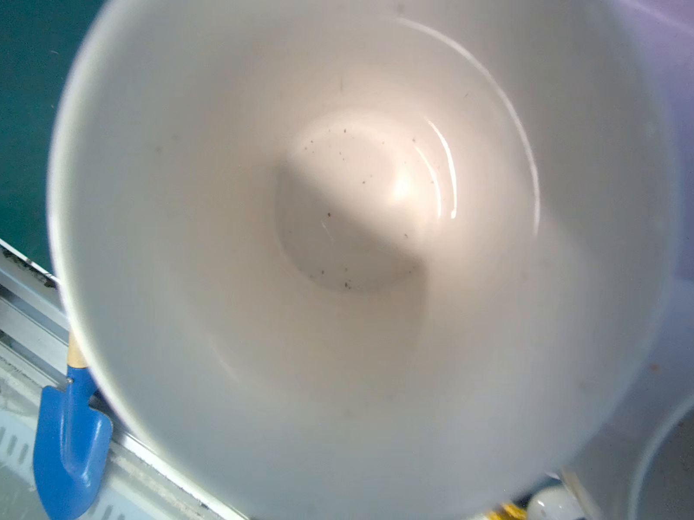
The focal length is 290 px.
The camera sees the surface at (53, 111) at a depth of 7.1 inches.
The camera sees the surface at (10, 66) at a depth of 7.0 inches.
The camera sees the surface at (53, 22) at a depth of 6.7 inches.
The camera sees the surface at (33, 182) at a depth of 7.4 inches.
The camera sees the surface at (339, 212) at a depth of 3.9 inches.
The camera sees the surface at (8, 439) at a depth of 8.5 inches.
